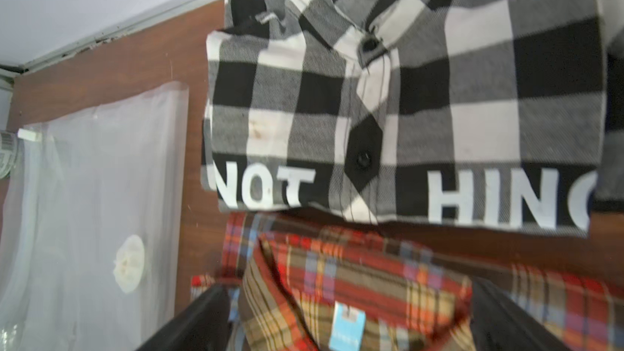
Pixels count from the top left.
The black-and-white check shirt @ 428,82 is where the plaid shirt @ 599,316 has to end up. Which way does it move, left or right?
Answer:
Left.
To reach the black-and-white check shirt @ 428,82, which vertical direction in the picture must the plaid shirt @ 599,316 travel?
Answer:
Up.
